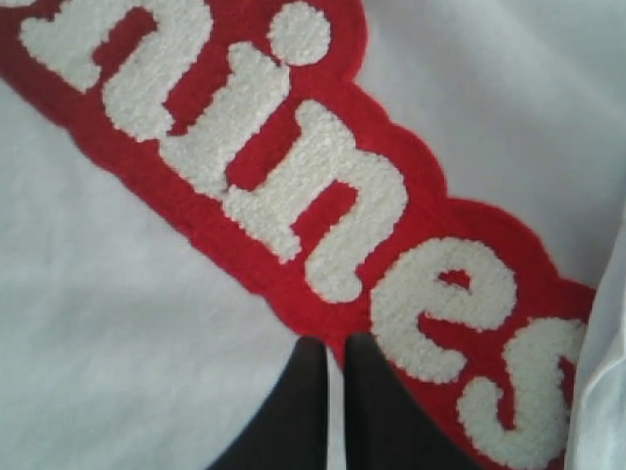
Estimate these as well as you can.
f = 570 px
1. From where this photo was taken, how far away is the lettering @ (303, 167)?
roughly 17.0 cm
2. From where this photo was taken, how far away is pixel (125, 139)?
roughly 17.2 cm
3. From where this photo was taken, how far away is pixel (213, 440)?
roughly 17.4 cm
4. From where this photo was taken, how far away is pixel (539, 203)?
roughly 16.7 cm
